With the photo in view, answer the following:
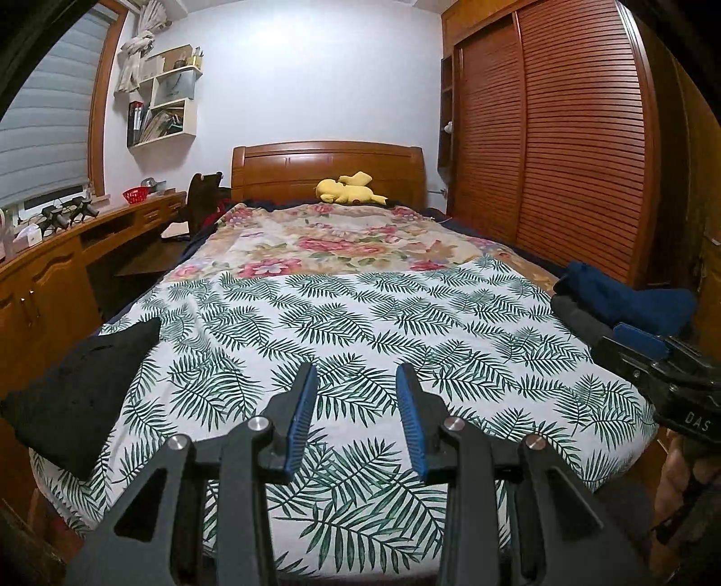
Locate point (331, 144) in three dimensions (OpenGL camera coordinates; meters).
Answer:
(-0.203, 1.157, -1.832)

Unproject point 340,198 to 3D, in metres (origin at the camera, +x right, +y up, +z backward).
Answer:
(-0.116, 0.664, -1.728)

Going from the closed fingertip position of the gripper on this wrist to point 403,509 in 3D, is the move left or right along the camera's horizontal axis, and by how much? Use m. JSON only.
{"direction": "right", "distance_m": 0.046}

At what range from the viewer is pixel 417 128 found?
1901 millimetres

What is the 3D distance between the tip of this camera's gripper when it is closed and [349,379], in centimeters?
30.1

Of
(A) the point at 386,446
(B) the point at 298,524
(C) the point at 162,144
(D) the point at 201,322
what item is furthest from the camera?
(C) the point at 162,144

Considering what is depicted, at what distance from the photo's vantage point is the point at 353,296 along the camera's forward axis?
698 mm

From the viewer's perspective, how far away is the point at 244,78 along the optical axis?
147.3 centimetres

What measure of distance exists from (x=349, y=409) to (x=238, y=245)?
3.238 ft

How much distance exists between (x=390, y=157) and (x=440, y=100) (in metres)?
0.733

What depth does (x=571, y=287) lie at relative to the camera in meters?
0.500

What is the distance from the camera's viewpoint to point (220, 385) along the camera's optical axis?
36.0 cm

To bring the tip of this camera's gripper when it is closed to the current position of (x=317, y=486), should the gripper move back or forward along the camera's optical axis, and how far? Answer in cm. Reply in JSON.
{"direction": "forward", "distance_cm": 11.1}

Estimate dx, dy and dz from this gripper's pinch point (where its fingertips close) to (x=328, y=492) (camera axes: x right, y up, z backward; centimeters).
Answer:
(-3.1, -16.4, -10.6)

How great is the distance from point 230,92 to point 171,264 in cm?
146.7

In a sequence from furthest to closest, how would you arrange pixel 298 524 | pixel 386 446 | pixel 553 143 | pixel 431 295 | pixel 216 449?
pixel 553 143 → pixel 431 295 → pixel 386 446 → pixel 298 524 → pixel 216 449

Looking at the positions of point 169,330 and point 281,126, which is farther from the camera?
point 281,126

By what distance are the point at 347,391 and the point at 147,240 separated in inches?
66.75

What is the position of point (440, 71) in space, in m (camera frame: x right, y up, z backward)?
(0.685, 1.924, -1.664)

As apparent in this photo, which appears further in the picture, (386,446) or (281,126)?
(281,126)

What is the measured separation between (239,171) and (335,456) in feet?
6.651

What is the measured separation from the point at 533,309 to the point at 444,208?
5.966ft

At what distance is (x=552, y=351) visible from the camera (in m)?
0.458

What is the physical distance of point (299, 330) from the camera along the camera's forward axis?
54.7 cm

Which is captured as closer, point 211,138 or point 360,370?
point 360,370

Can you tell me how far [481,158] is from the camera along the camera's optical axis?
1.384 meters

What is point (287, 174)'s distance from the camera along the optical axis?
1.804 m
